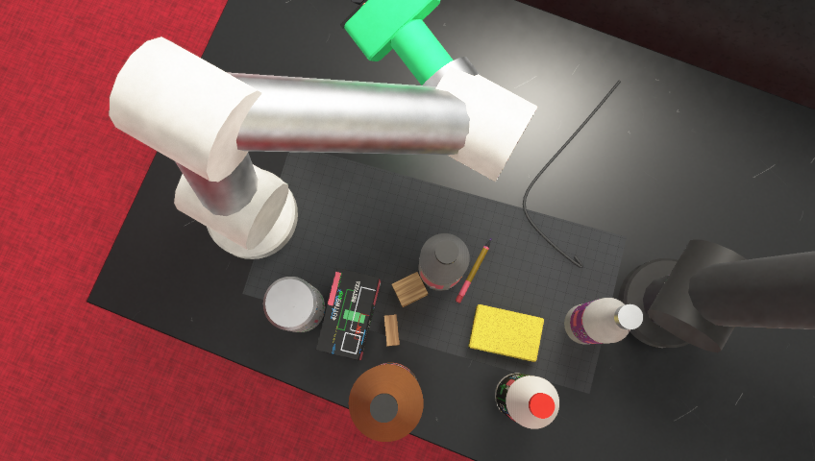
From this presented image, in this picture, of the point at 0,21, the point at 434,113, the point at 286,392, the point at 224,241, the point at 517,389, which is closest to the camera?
the point at 434,113

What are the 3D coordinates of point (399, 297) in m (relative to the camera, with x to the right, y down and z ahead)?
(-0.012, 0.099, 1.067)

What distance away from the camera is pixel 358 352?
101.1 centimetres

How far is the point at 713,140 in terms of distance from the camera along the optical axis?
1141 millimetres

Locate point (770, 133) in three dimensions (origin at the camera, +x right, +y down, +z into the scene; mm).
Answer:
(574, -153, 1142)

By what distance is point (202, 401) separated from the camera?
1.879 m

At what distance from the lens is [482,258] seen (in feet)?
3.613

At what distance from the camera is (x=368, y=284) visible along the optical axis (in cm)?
102.6

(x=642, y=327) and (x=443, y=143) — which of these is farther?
(x=642, y=327)

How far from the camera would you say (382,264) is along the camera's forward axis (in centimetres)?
110.7

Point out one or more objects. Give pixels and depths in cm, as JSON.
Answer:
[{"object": "bottle", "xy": [602, 321], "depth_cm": 92.3}, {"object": "block", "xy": [391, 330], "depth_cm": 106.7}]

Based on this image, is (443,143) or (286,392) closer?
(443,143)

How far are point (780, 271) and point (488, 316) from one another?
44.1 cm

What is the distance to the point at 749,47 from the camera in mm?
1210

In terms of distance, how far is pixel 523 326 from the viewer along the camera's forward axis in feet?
3.498

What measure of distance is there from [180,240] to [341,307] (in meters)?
0.290

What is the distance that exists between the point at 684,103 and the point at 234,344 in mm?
800

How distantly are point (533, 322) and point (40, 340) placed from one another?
1435 millimetres
